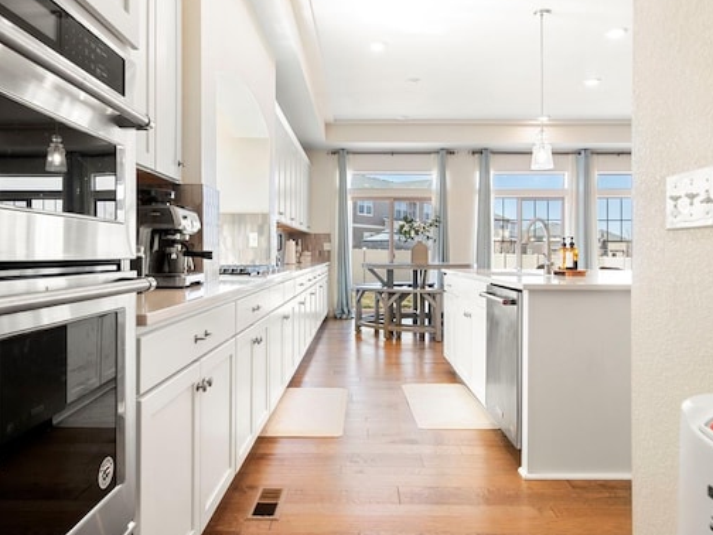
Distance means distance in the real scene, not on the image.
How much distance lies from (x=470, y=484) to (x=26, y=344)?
192 cm

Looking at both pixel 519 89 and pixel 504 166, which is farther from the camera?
pixel 504 166

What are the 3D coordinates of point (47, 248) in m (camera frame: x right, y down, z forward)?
(-0.49, -0.03, 0.72)

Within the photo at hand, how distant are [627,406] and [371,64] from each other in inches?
163

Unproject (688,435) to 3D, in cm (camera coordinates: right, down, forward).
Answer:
(43, 22, 60)

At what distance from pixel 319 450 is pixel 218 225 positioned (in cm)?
139

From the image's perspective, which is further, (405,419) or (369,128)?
(369,128)

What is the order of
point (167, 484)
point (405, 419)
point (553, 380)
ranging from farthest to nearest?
1. point (405, 419)
2. point (553, 380)
3. point (167, 484)

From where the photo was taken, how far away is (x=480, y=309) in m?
2.96

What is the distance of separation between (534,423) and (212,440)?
1451mm

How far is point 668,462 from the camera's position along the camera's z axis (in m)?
1.00

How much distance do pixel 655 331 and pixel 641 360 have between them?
0.29ft

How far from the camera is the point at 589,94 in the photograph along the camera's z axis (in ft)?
19.2

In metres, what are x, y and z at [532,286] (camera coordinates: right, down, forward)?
(0.83, 0.09, 2.12)

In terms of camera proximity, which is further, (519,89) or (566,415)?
(519,89)

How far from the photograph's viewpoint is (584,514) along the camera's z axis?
184 centimetres

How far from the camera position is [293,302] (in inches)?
143

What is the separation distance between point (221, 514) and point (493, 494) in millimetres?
1138

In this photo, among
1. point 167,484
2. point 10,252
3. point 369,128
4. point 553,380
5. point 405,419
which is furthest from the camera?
point 369,128

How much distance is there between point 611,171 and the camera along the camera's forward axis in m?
7.50

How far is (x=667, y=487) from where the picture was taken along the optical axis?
100 cm

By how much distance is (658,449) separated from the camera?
3.38ft

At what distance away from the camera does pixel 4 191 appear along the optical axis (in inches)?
25.8
